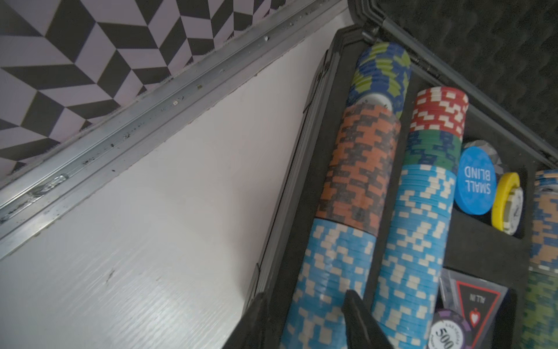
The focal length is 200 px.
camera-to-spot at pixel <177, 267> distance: 14.9 cm
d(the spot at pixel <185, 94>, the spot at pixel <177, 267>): 14.0 cm
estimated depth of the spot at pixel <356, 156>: 10.3 cm
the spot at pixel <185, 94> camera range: 18.0 cm
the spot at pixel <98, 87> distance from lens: 14.7 cm
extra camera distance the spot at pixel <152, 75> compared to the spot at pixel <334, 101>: 4.9 cm
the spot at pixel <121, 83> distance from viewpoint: 15.7 cm
